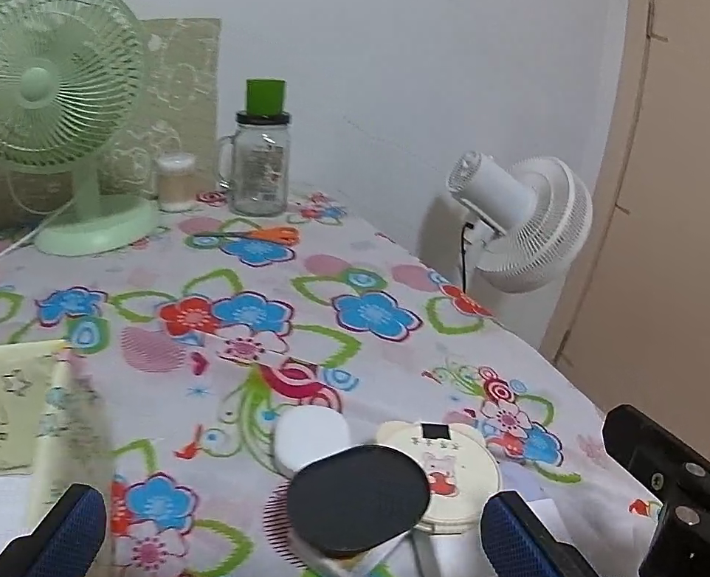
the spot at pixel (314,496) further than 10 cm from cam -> yep
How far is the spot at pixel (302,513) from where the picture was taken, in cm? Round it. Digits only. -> 19
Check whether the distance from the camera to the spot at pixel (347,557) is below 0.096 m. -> nope
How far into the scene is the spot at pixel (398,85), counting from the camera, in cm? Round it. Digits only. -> 78
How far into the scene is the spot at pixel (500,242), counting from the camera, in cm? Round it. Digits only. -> 84
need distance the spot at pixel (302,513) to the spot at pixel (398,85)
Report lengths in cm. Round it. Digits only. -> 77
